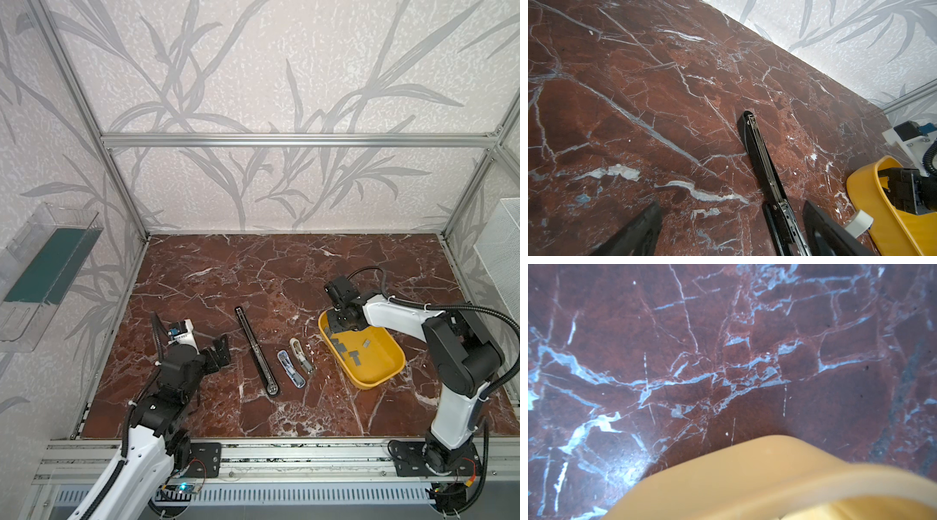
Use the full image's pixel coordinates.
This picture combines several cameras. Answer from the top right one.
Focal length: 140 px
How far from the tips of my gripper is the tray located at (882, 211)? Measure in inches. Roughly 12.4 inches.
